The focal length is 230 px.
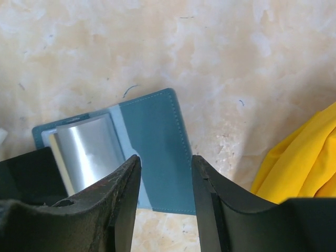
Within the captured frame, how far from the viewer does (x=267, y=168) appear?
0.211 meters

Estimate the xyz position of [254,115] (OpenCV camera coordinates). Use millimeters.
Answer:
(84, -10, 217)

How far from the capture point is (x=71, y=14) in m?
0.213

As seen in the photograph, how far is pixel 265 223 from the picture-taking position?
0.044 meters

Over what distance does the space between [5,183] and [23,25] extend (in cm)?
14.5

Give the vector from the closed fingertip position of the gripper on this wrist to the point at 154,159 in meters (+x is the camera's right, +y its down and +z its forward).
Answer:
(-0.011, 0.007, 0.045)

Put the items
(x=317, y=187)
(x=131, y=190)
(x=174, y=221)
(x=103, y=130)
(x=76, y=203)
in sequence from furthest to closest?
(x=174, y=221) > (x=103, y=130) > (x=317, y=187) > (x=131, y=190) > (x=76, y=203)

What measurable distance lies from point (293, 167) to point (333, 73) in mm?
116

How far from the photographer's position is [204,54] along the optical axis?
0.700 ft

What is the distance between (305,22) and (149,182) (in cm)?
20.7

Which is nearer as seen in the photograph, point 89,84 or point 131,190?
point 131,190

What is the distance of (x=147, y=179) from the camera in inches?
8.01

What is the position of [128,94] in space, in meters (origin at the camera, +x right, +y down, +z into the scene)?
(-0.038, -0.030, 0.218)

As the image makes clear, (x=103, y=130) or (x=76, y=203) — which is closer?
(x=76, y=203)

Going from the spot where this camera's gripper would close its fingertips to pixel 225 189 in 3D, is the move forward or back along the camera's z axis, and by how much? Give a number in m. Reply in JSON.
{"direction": "back", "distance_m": 0.061}

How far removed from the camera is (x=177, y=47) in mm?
213

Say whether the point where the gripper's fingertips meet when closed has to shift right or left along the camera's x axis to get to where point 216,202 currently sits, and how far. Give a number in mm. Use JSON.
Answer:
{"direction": "right", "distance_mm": 17}

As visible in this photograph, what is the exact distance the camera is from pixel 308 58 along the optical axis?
21.1cm

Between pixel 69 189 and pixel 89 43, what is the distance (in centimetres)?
14.0

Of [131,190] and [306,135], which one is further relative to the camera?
[306,135]

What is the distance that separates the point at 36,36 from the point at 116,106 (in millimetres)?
102

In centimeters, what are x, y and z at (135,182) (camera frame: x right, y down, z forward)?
(-1.8, 3.0, 12.2)

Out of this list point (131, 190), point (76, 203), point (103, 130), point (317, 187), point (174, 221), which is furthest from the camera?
point (174, 221)

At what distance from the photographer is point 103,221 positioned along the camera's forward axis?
6.3 centimetres

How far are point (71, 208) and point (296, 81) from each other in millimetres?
221

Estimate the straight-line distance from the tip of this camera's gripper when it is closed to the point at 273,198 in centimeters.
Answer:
9.3

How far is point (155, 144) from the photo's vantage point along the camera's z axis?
0.595 ft
